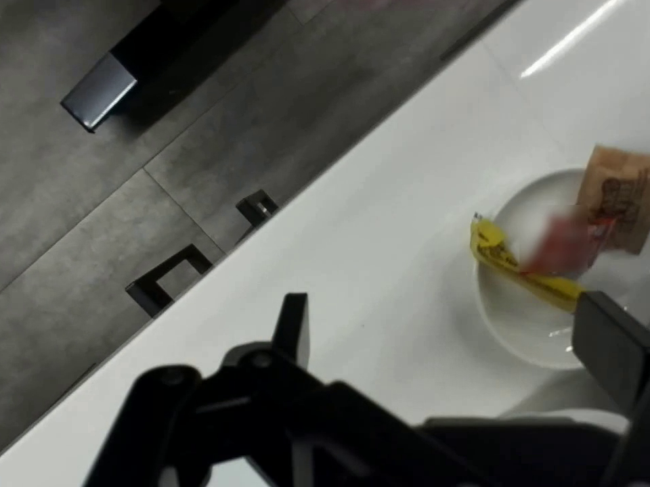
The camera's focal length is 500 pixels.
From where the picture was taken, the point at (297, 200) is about 28.2 centimeters away.
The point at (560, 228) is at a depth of 24.1 centimeters.
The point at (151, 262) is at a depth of 128.1 centimeters.
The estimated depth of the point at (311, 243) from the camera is 28.6 centimeters.
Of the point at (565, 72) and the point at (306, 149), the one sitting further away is the point at (306, 149).
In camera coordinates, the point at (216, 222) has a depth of 126.1 centimeters.
